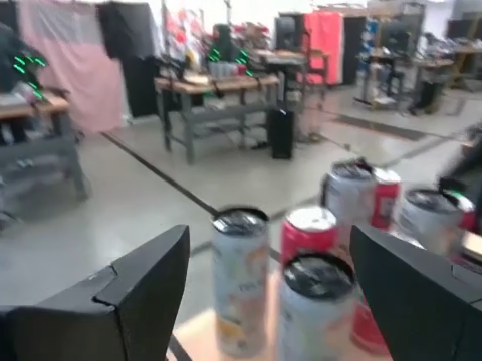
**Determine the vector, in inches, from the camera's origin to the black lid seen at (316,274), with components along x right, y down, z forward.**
(2.1, 2.6, 9.3)

